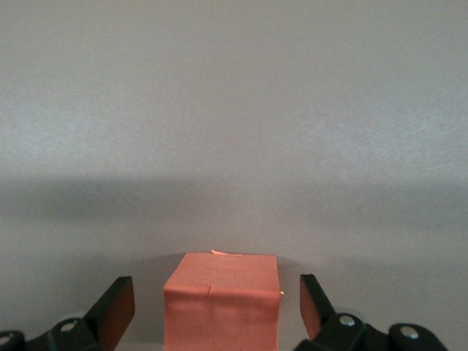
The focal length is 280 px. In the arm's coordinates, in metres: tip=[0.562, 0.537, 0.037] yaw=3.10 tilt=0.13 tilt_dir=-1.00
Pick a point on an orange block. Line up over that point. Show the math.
Orange block: pixel (221, 300)
Spot straight below the gripper: (217, 279)
Gap right in the picture: about 0.004 m
Gap up in the picture: about -0.003 m
Picture right, in the arm's axes = (cos(yaw), sin(yaw)) = (cos(3.10), sin(3.10)) = (-0.999, 0.042)
Picture up, in the arm's axes = (-sin(yaw), cos(yaw)) = (-0.042, -0.999)
Move = gap right * picture right + gap up * picture up = 0.004 * (-0.999, 0.042) + (-0.003) * (-0.042, -0.999) = (-0.004, 0.003) m
New position = tip + move = (0.562, 0.537) + (-0.004, 0.003) = (0.558, 0.540) m
Distance to move = sqrt((-0.004)^2 + 0.003^2) = 0.005 m
Already lined up (within 0.02 m)? 0.005 < 0.02, so yes
